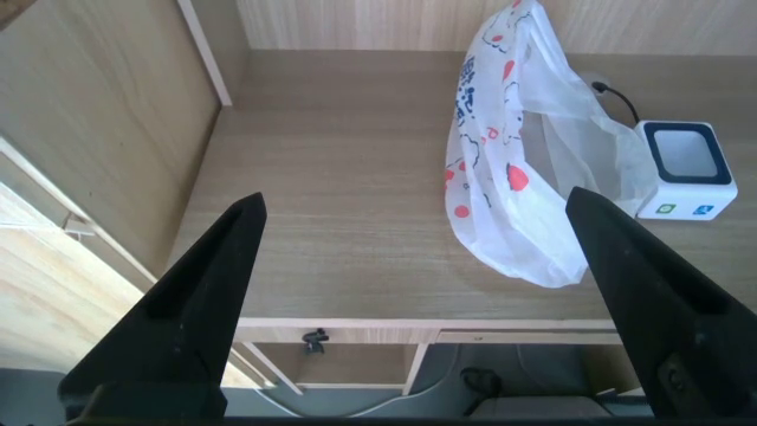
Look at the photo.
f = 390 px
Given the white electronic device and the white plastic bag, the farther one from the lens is the white plastic bag.
